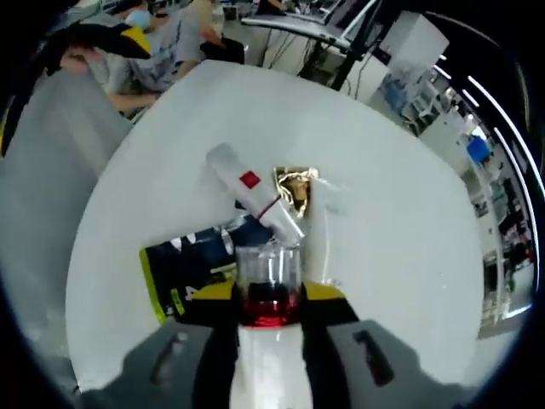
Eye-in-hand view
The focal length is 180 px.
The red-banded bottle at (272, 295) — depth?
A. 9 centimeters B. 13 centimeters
A
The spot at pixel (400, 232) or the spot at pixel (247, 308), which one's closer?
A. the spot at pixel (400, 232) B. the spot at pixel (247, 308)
B
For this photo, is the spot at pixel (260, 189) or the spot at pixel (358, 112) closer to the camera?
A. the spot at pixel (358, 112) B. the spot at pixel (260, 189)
B
